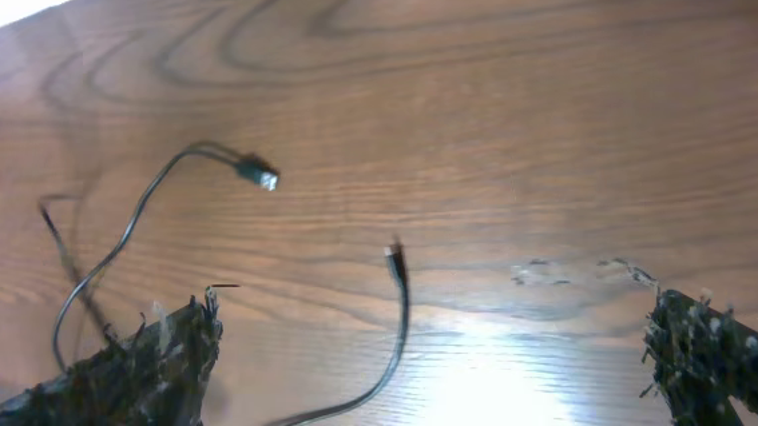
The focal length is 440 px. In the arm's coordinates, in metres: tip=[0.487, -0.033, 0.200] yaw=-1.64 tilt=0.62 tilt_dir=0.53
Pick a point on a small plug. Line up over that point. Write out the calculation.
Small plug: at (257, 171)
Where the gripper would land: (541, 258)
Error right in the picture ~ -0.239 m
Error up in the picture ~ 0.065 m
Picture right, in the arm's axes = (cos(yaw), sin(yaw)) = (cos(-1.64), sin(-1.64)) = (-0.069, -0.998)
Picture up, in the arm's axes = (-sin(yaw), cos(yaw)) = (0.998, -0.069)
Move = error right * picture right + error up * picture up = -0.239 * (-0.069, -0.998) + 0.065 * (0.998, -0.069) = (0.081, 0.234) m
Goal = tip + move = (0.487, -0.033) + (0.081, 0.234) = (0.568, 0.201) m
Length of the move = sqrt(0.081**2 + 0.234**2) = 0.248 m
Lined up before moving (within 0.02 m)? 0.248 >= 0.02, so no
